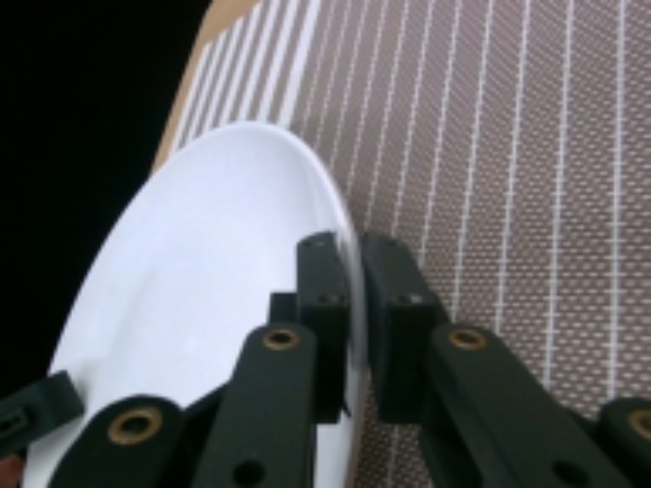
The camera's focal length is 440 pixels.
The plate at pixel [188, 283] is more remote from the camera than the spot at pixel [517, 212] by 0.09 m.
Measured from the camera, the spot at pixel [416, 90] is 0.16 m away.
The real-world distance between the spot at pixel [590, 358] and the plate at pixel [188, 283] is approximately 0.17 m.
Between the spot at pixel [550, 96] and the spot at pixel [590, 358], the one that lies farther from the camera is the spot at pixel [550, 96].
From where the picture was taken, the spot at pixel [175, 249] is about 0.22 m away.
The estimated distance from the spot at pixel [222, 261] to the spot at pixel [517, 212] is 0.13 m.
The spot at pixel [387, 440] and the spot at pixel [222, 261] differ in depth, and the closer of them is the spot at pixel [387, 440].
